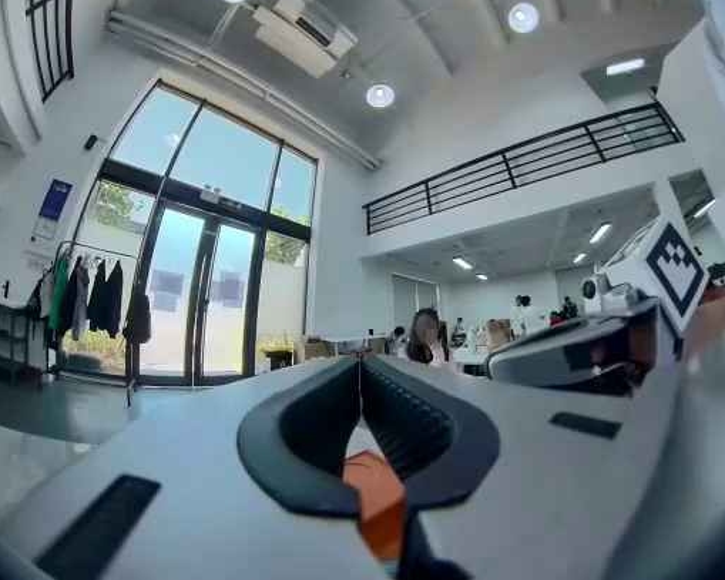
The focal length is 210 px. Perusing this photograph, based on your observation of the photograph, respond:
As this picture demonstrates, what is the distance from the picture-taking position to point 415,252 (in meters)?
4.828

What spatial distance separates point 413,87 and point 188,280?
222.61 inches

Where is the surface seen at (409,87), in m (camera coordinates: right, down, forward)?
(1.080, -4.401, 3.417)

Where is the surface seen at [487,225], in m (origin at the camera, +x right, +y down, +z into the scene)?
(1.920, -0.926, 2.901)

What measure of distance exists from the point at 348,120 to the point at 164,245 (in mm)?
4730

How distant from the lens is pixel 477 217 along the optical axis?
9.844ft

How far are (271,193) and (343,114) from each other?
285.5 centimetres

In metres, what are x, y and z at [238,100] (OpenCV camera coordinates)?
(-2.094, -3.073, 2.408)

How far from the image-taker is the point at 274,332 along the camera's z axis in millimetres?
3299

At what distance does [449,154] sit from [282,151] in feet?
10.602

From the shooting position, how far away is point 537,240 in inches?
145.19

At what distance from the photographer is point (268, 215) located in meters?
3.208

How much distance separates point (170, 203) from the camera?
2111mm

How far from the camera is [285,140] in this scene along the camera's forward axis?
339.4 centimetres

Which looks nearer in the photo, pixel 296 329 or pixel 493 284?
pixel 296 329

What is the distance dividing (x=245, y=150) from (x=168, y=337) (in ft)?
10.315

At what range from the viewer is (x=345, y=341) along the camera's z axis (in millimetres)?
3346

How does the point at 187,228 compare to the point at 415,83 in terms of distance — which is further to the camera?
the point at 415,83

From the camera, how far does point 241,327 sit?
293.4cm

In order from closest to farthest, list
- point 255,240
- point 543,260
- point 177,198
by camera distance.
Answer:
point 177,198
point 255,240
point 543,260

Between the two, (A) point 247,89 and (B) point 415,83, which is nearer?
(A) point 247,89

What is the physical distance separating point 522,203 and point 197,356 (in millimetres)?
5009

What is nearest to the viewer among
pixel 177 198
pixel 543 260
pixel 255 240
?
pixel 177 198
